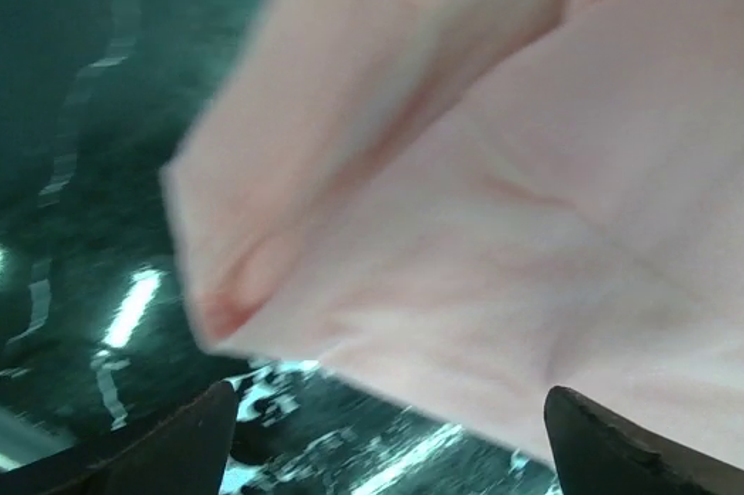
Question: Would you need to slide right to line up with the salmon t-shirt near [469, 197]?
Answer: yes

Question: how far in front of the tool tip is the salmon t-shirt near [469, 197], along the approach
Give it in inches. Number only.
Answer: 1.2

